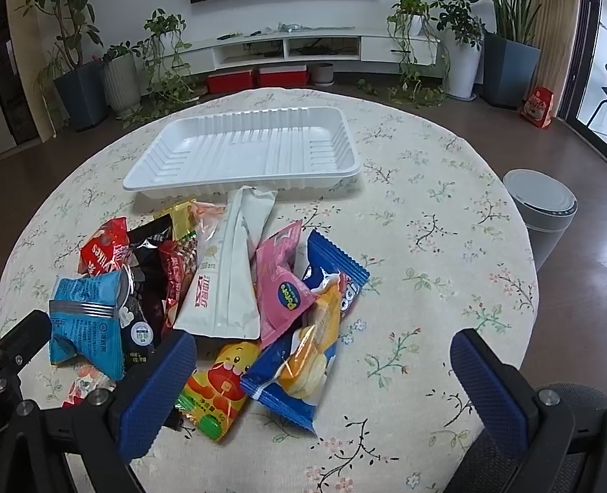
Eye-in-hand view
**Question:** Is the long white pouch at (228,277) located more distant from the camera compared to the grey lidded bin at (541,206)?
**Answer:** No

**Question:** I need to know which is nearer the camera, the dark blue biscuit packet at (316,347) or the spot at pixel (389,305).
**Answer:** The dark blue biscuit packet at (316,347) sits closer.

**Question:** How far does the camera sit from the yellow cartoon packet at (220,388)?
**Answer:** Around 163 mm.

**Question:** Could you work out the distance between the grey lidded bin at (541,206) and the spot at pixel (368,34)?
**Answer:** They're about 1678 mm apart.

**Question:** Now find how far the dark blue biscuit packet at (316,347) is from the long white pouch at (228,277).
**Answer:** Around 79 mm, point to point.

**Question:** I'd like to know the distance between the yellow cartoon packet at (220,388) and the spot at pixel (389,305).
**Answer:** About 135 mm apart.

